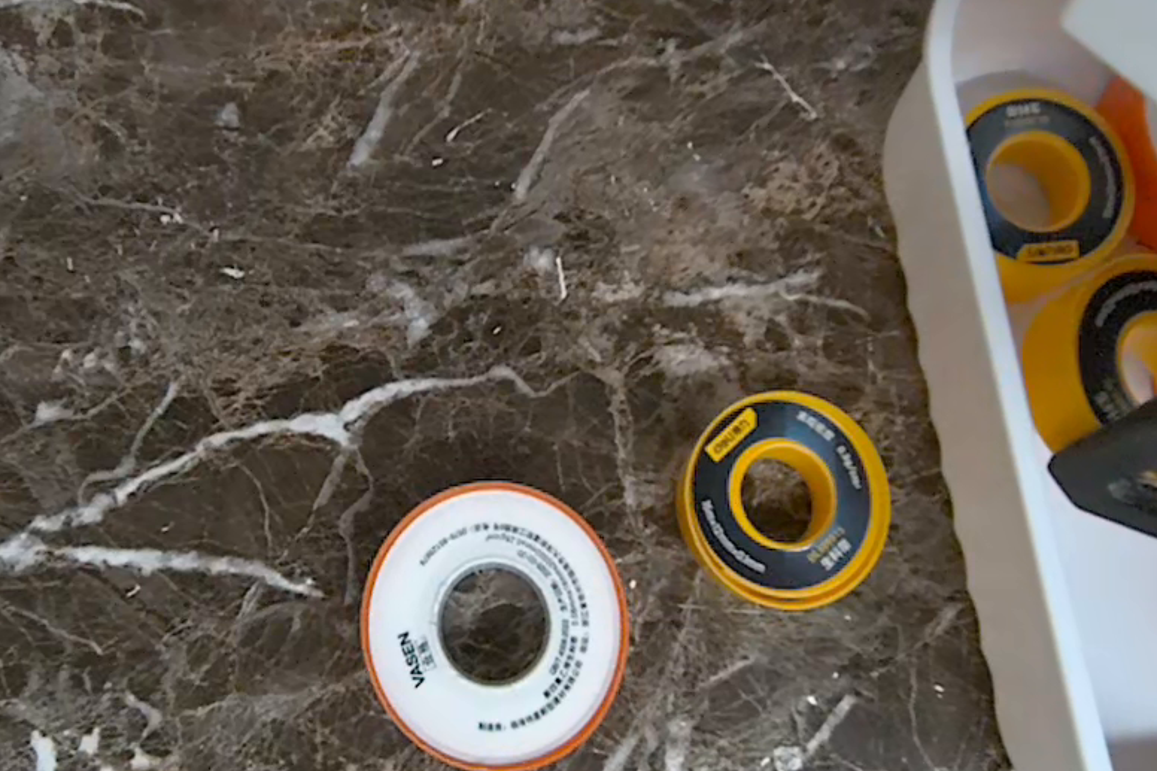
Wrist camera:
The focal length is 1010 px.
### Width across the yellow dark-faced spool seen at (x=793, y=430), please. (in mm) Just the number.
57

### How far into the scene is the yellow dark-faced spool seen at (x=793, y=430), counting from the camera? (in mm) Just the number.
282

